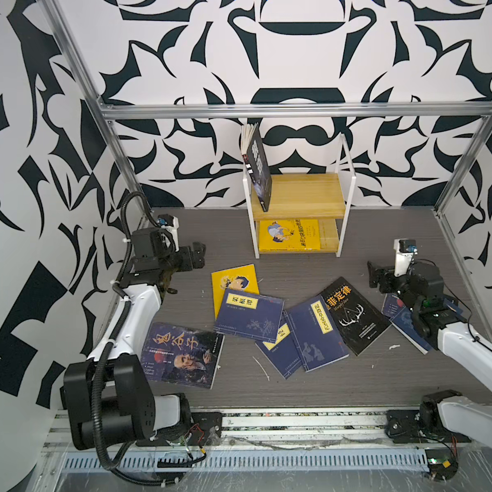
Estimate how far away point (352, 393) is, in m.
0.810
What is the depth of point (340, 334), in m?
0.891
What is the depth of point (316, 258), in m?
1.082
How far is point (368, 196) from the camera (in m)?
1.246
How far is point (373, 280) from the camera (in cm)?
79.2
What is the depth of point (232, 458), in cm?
71.8
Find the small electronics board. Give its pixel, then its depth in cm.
(443, 465), 71.3 cm
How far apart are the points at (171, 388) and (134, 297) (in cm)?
39.2
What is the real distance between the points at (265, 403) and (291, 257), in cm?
46.7
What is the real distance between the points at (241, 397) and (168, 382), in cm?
19.7
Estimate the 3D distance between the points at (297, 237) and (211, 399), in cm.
56.5
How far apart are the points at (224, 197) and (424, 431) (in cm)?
98.4
